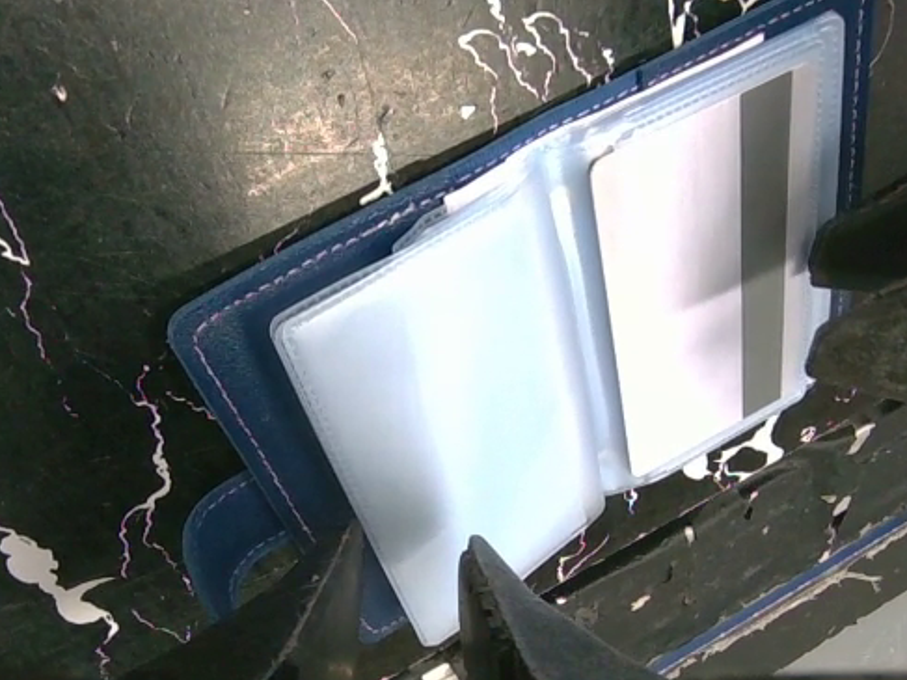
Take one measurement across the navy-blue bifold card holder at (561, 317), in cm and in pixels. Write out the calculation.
Actual size ≈ 18.2 cm
Opposite edges: (185, 538), (858, 186)
Size in pixels = √((858 − 185)² + (538 − 186)²) = 759 px
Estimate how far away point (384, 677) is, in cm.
21.0
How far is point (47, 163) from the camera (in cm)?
11.1
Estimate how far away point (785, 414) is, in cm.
22.1
